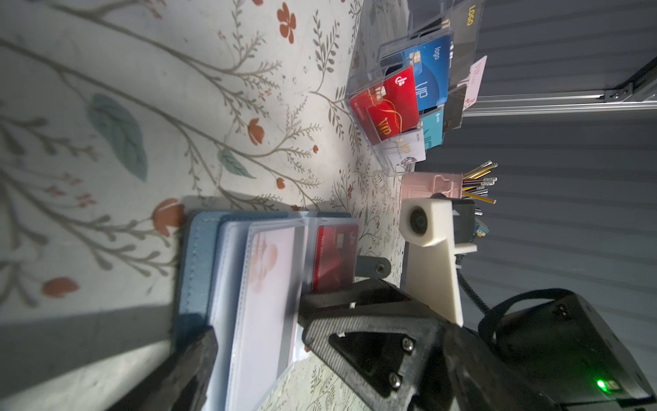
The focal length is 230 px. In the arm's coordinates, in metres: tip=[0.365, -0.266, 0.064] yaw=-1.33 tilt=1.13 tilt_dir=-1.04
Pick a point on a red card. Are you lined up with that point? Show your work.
Red card: at (336, 237)
Spot straight below the gripper: (254, 312)
Error right in the picture ≈ 0.082 m
Error up in the picture ≈ 0.011 m
Picture right, in the arm's axes = (cos(yaw), sin(yaw)) = (cos(-1.33), sin(-1.33)) = (0.238, -0.971)
Picture up, in the arm's axes = (-sin(yaw), cos(yaw)) = (0.971, 0.238)
Move = error right * picture right + error up * picture up = 0.082 * (0.238, -0.971) + 0.011 * (0.971, 0.238) = (0.030, -0.077) m
New position = tip + move = (0.365, -0.266) + (0.030, -0.077) = (0.395, -0.343) m
Distance to move = sqrt(0.030^2 + (-0.077)^2) = 0.083 m
Lined up (within 0.02 m)? 0.083 >= 0.02, so no
